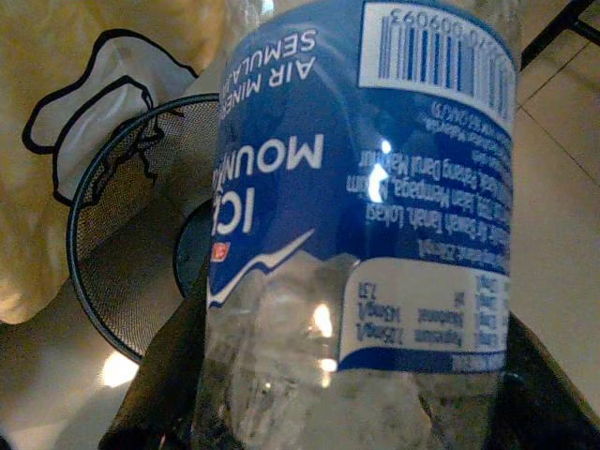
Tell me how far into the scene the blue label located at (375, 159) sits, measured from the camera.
Roughly 5.8 centimetres from the viewpoint.
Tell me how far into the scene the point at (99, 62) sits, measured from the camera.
Roughly 30.1 centimetres from the viewpoint.
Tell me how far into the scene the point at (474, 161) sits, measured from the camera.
Roughly 6.2 centimetres from the viewpoint.
